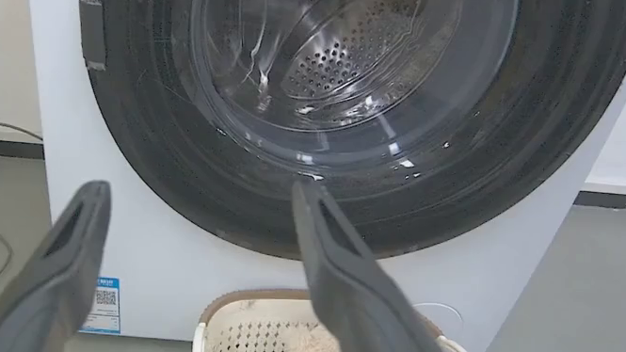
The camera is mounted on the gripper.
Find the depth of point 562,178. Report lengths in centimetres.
Somewhere near 57.6 centimetres.
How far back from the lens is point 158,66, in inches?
Roughly 16.6 inches.
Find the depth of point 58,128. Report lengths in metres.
Around 0.446 metres.
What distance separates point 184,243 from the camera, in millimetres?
Approximately 551 millimetres.
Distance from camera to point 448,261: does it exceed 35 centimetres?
Yes.
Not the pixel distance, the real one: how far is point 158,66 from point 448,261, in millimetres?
roughly 423 millimetres
